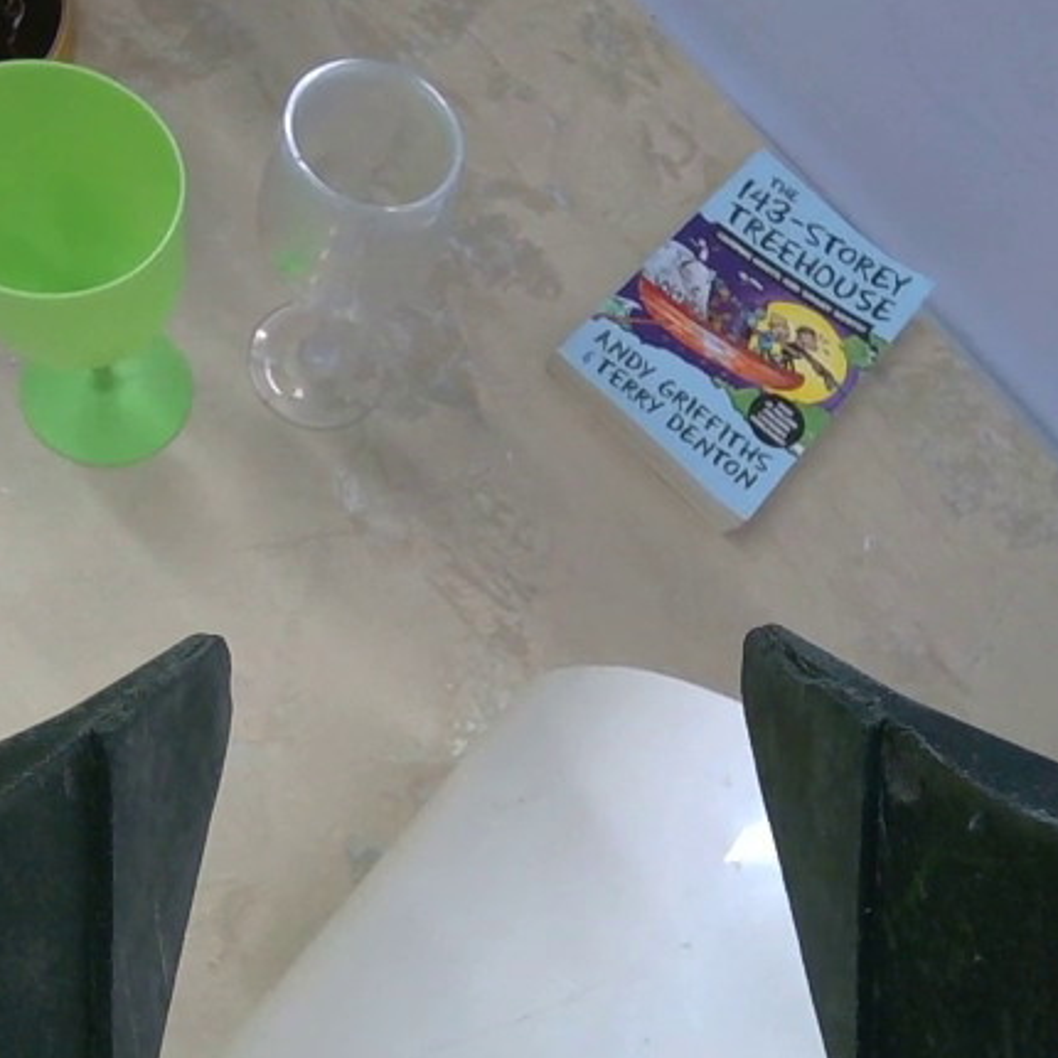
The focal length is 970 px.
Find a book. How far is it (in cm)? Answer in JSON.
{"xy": [727, 355], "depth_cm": 51.7}
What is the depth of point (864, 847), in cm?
10.1
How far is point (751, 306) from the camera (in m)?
0.530
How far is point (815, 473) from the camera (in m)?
0.536
